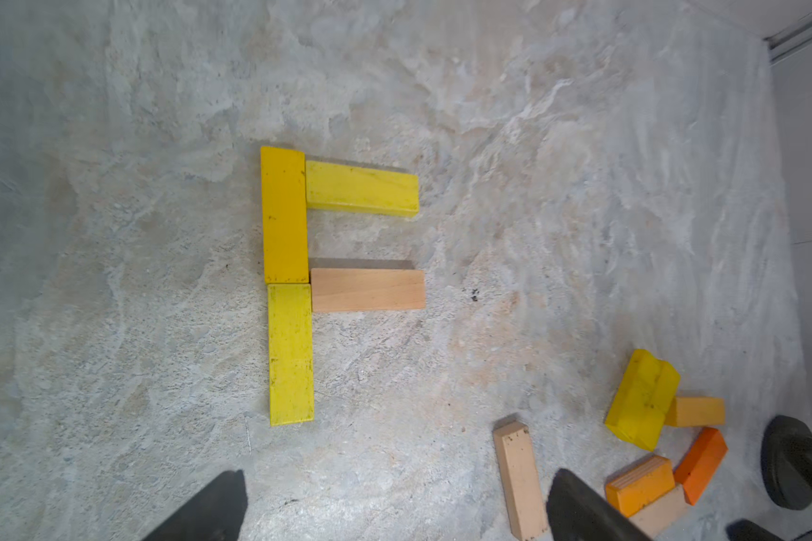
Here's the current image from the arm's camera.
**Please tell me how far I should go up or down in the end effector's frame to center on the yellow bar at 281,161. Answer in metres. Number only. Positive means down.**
-0.068

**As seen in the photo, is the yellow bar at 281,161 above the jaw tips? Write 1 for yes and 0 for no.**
1

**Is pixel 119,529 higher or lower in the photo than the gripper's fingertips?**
lower

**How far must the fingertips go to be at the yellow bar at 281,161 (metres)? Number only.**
0.206

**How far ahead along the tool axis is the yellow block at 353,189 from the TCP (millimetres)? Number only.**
186

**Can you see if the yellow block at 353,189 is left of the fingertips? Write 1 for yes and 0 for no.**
1

